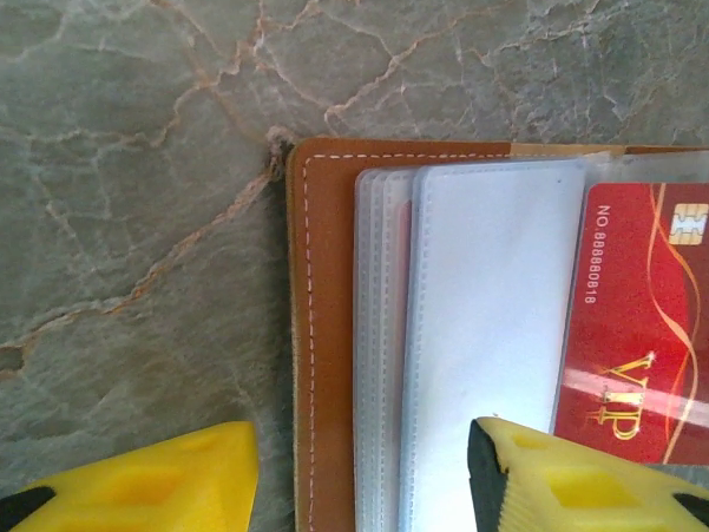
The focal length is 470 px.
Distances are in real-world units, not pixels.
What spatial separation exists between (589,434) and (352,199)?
4.07 inches

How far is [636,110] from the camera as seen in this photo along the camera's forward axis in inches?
5.36

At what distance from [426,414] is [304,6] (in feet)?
0.27

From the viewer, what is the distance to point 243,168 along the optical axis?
83 millimetres

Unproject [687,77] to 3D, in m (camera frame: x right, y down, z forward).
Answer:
(0.105, -0.059, 0.145)

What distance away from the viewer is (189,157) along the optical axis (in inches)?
3.08

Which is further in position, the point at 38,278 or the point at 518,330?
the point at 518,330

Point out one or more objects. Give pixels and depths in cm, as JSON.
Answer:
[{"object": "red card", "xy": [639, 329], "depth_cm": 12.4}]

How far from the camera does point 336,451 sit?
0.10 meters

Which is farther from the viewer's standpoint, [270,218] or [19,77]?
[270,218]

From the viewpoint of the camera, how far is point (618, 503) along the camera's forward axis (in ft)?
0.21

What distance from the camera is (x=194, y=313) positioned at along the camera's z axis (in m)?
0.09

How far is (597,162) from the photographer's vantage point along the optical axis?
115 millimetres

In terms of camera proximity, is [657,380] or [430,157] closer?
[430,157]

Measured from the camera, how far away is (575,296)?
121 mm

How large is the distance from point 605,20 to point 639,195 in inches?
1.88

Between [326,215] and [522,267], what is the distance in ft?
0.15

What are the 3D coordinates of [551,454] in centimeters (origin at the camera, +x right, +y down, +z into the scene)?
(3.1, 3.0, 7.3)
